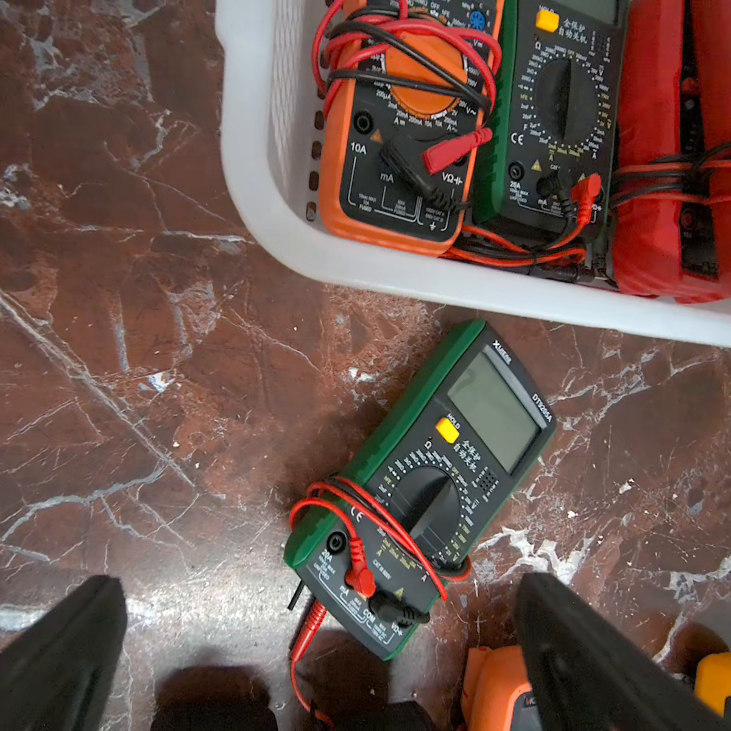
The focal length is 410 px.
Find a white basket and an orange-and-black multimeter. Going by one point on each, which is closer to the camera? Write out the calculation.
White basket: at (262, 28), depth ≈ 12.2 cm
Orange-and-black multimeter: at (409, 92), depth ≈ 19.6 cm
Depths: 12.2 < 19.6
Answer: white basket
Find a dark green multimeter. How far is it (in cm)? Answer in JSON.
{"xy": [449, 455], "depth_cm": 22.4}
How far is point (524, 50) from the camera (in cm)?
22.5
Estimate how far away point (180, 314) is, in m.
0.218
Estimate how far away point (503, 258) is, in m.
0.221
